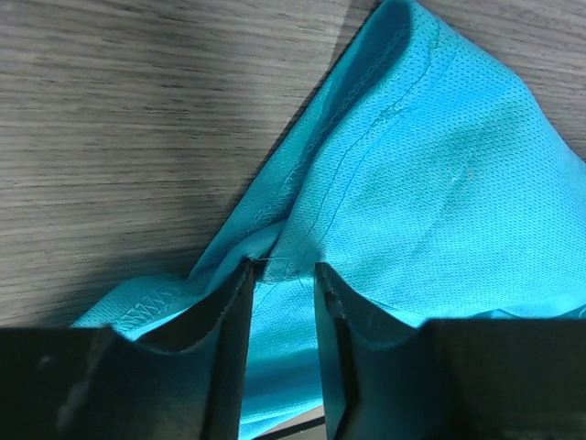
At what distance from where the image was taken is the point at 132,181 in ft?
0.338

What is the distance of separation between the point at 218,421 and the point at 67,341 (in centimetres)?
4.5

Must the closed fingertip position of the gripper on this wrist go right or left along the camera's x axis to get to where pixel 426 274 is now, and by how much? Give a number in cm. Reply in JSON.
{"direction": "right", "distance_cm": 6.0}

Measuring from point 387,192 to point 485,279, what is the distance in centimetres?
7.3

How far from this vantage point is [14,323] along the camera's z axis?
0.418ft

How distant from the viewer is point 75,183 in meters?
0.097

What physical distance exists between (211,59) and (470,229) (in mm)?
111

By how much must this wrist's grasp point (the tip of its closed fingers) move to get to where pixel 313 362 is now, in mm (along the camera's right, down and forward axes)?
(14, 55, 38)

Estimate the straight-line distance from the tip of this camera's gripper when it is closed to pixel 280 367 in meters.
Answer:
0.065

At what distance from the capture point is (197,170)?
107mm

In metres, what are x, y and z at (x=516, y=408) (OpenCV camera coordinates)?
(0.018, 0.015, 0.029)

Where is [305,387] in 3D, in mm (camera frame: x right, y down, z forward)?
(6, 85, 185)

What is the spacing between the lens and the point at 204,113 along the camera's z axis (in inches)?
3.77

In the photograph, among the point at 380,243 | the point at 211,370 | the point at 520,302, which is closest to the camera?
the point at 211,370

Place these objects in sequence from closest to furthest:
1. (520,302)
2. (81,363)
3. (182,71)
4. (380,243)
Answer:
(81,363)
(182,71)
(380,243)
(520,302)

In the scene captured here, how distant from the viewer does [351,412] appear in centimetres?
6.4

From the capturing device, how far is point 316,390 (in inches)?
7.29

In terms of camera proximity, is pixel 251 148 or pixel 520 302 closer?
pixel 251 148

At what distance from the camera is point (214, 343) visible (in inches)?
2.69

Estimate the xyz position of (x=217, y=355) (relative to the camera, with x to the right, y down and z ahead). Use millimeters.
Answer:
(-14, 24, 66)

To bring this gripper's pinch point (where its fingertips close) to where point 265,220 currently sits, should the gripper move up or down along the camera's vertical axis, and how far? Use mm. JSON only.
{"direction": "up", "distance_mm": 19}

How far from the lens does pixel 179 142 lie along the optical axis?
9.9cm

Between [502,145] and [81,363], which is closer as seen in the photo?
[81,363]

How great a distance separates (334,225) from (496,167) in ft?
0.194

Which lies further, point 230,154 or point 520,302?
point 520,302

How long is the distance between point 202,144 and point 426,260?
101 mm

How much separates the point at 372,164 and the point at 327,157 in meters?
0.017
